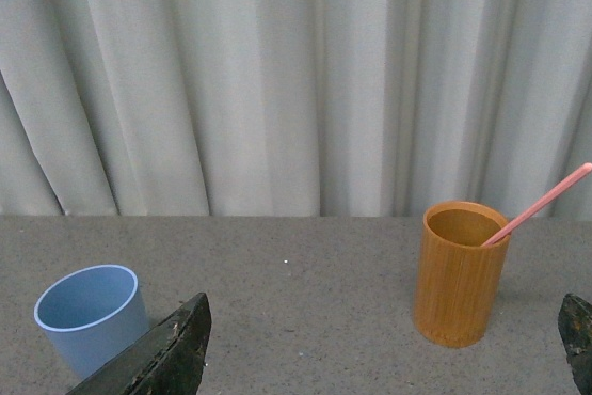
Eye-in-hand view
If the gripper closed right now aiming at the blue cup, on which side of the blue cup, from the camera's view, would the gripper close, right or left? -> right
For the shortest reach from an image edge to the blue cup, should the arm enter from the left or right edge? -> left
